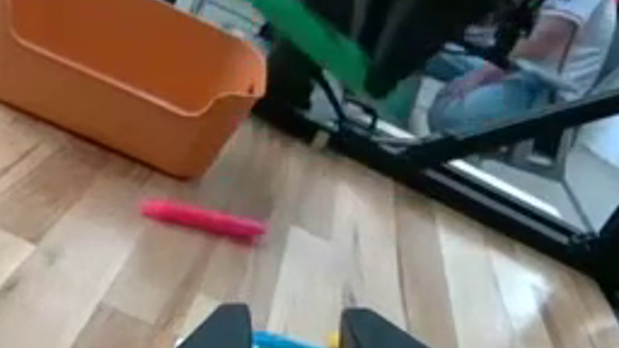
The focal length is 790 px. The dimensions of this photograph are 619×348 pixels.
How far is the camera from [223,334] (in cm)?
9.3

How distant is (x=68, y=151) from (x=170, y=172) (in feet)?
0.231

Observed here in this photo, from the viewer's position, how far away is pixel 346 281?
1.777 ft

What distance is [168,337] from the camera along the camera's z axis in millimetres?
389

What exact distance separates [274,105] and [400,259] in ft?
0.725

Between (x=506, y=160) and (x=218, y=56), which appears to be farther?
(x=506, y=160)

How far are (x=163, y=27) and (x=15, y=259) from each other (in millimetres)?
287

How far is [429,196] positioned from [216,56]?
0.905 feet

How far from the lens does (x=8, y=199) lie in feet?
1.401

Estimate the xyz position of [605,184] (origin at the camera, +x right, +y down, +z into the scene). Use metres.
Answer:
(0.301, 0.012, 0.835)

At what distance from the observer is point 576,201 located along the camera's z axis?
850 mm

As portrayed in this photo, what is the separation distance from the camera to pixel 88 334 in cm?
36.1

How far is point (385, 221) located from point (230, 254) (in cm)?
21.7

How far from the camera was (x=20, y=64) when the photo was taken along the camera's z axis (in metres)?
0.488

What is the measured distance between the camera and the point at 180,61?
2.070 ft

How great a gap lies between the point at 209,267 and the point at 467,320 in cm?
21.5

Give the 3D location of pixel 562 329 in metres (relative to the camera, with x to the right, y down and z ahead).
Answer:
(0.204, 0.128, 0.654)

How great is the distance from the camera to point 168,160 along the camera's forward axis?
530mm

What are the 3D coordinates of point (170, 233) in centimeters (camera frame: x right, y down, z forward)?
(-8.8, 3.7, 48.3)
